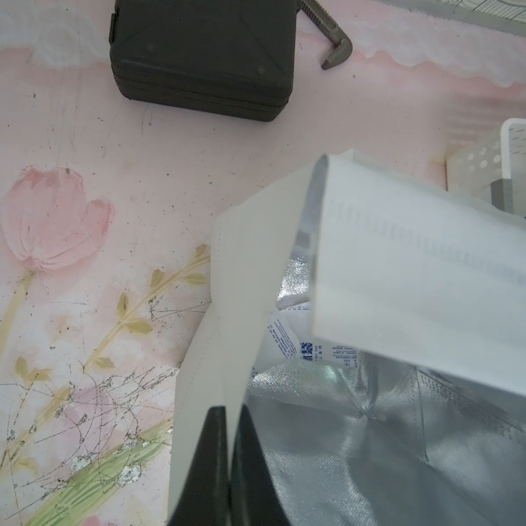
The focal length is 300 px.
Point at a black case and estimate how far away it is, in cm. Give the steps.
Pixel: (204, 55)
Opposite edges: (111, 60), (293, 60)
Span in the image = 293 - 111 = 182 px
True span ≈ 18.3 cm
Depth = focal length * true span / span in the image = 300 * 18.3 / 182 = 30.2 cm
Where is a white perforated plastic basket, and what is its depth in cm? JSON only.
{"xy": [522, 154], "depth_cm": 39.8}
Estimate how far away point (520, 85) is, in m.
0.436
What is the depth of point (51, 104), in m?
0.328
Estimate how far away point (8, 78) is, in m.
0.322
